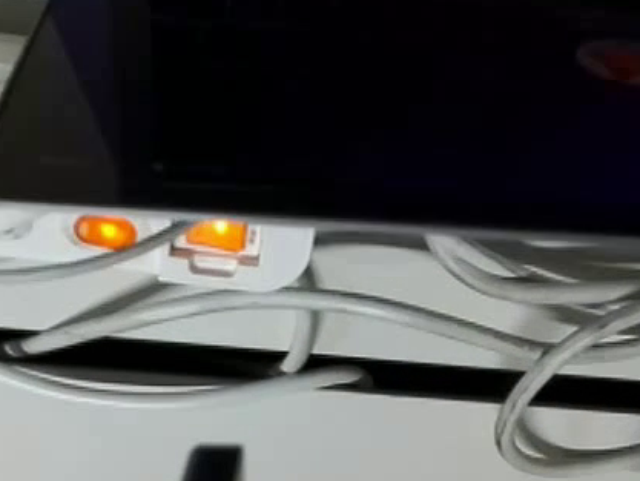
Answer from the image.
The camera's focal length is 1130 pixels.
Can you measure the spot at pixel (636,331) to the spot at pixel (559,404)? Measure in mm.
52
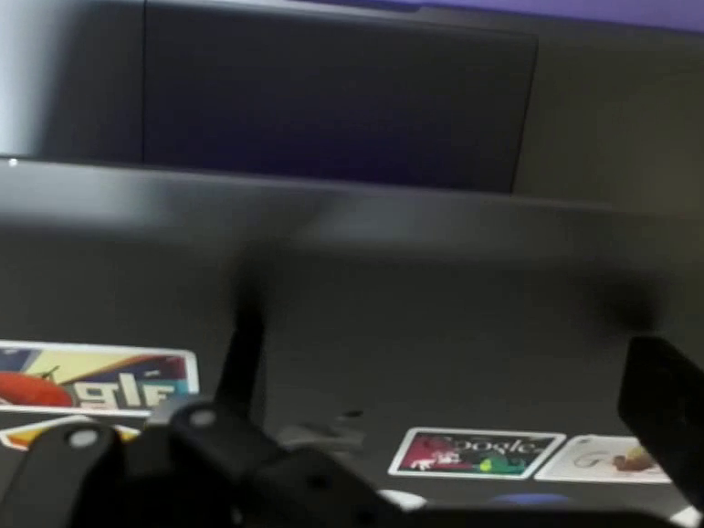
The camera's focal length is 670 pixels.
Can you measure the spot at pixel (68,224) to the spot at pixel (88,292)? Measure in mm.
21
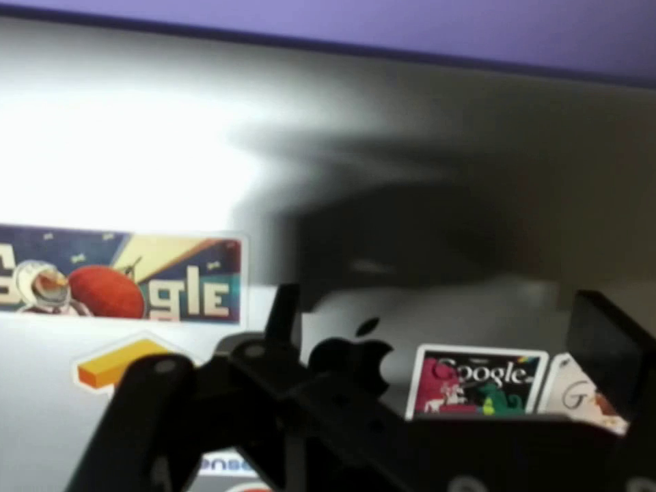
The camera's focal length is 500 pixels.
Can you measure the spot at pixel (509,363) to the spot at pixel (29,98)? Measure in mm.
185
